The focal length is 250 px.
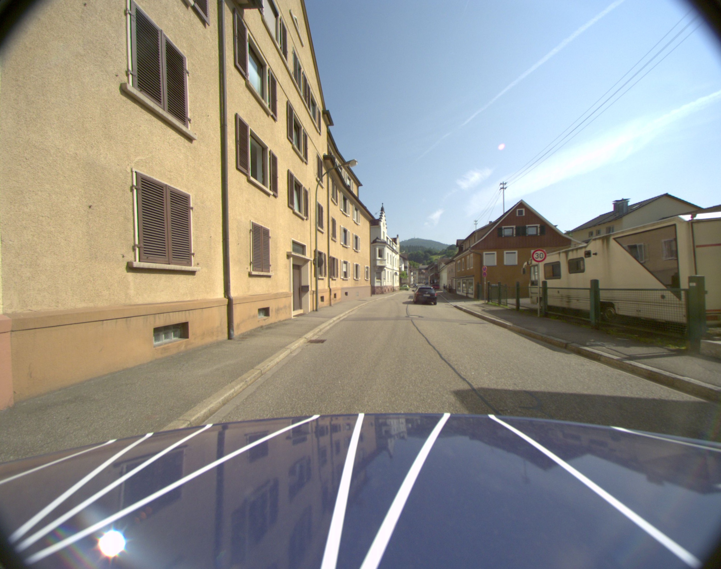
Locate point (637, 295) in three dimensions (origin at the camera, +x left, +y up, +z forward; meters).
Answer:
(-7.14, -0.22, 6.57)

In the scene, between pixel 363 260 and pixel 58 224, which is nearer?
pixel 58 224

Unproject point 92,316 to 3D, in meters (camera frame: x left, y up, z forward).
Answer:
(3.90, -0.42, 3.67)

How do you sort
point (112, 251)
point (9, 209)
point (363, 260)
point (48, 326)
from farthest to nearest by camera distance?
point (363, 260) > point (112, 251) > point (48, 326) > point (9, 209)

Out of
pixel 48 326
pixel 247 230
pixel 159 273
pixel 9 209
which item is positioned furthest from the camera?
pixel 247 230

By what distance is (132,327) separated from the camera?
13.7 ft

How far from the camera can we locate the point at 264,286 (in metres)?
8.49

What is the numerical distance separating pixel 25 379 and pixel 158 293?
2.01m

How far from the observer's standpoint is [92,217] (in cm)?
368

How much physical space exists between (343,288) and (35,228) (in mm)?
18370

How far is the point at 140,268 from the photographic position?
431 cm

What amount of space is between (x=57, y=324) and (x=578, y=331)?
483 inches

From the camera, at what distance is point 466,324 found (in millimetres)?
11023

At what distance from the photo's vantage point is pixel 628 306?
813 centimetres

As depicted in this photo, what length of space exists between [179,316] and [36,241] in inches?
90.3

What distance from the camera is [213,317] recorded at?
6022 mm

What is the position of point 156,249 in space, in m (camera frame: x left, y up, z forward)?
(3.75, 0.69, 4.62)

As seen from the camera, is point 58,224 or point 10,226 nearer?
point 10,226

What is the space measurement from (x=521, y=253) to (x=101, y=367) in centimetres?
2894

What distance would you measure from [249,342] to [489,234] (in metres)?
25.2

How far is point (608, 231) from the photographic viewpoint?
109 ft

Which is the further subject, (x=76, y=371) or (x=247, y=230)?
(x=247, y=230)

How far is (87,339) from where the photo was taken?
3.54m
